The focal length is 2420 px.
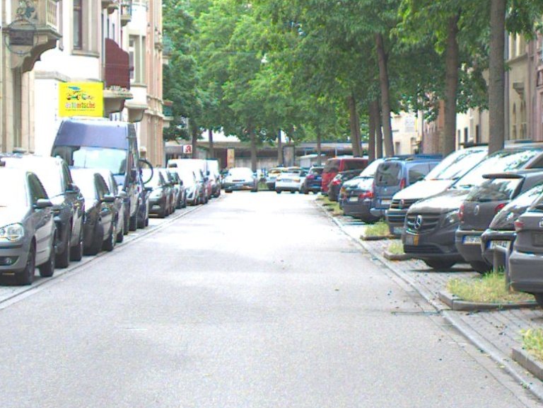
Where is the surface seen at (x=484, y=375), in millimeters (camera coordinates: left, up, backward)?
(-1591, -1263, -18067)

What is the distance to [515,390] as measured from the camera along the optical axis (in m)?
16.7

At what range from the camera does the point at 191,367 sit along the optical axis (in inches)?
713

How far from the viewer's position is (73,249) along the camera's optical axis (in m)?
33.1

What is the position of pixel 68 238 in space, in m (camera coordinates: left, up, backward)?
(2.71, -0.46, -32.32)

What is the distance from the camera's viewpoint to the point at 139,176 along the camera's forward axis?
177ft

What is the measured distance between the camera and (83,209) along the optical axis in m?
35.6

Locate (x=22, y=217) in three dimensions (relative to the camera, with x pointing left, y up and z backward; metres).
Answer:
(3.10, -0.16, -30.07)

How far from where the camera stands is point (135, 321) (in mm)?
23113

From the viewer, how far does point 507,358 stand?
19565 millimetres

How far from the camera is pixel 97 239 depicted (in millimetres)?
38426

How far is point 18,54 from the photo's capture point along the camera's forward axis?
184 ft
